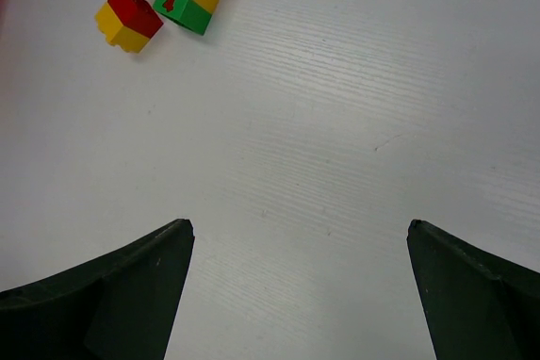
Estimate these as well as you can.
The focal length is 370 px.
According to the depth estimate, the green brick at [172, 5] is 11.3 inches from the camera.
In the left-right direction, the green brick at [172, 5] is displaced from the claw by 3.9 inches to the left.
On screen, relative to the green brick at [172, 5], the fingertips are lower.
